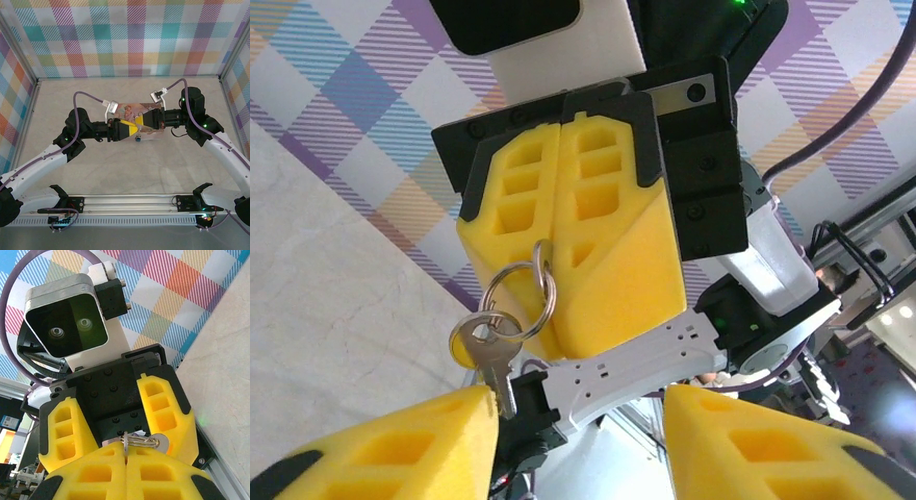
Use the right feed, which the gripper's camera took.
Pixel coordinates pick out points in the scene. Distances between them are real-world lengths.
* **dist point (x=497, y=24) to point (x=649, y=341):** 37.8 cm
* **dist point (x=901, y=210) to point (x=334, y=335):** 83.8 cm
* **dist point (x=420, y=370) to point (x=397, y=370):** 3.6 cm
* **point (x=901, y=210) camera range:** 65.2 cm
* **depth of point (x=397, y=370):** 50.0 cm
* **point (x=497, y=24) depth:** 11.9 cm
